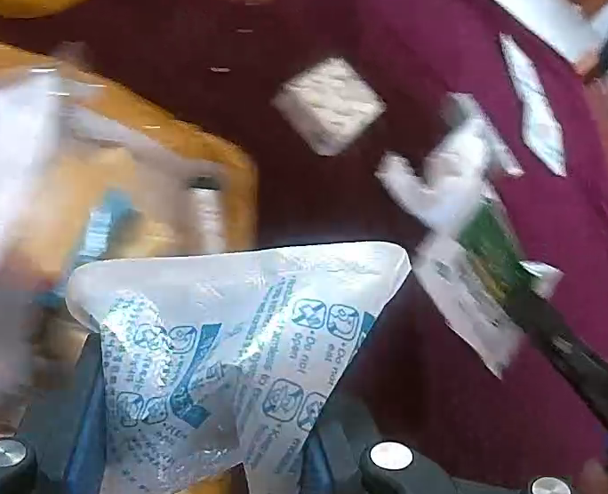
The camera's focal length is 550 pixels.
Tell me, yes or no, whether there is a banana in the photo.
No
Quick one: depth of the patterned white packet located at (x=328, y=101)?
About 38.1 cm
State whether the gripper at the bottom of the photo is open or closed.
Partly open, around an object
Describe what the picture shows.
A gripper holds a white packet with blue printing above a dark reddish-purple surface scattered with other packets and wrappers, with a blurry orange-edged area holding more items on the left.
